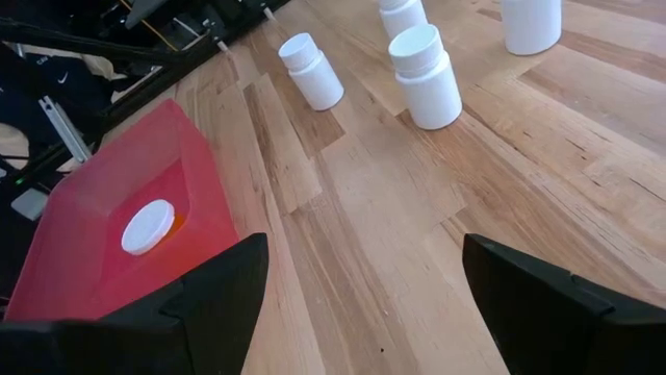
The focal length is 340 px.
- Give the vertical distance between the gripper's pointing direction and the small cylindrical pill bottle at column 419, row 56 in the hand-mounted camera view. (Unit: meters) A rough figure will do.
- up by 0.06 m
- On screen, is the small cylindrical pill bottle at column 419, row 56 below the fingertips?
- no
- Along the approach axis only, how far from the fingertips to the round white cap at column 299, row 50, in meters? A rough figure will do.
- 0.24 m
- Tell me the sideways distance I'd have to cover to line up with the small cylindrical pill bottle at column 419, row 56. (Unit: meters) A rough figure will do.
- right by 0.04 m
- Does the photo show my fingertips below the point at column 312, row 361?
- no
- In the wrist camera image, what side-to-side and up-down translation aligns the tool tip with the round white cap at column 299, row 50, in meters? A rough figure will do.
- left by 0.05 m, then up by 0.07 m
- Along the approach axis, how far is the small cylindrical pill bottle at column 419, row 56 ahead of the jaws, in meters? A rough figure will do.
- 0.15 m
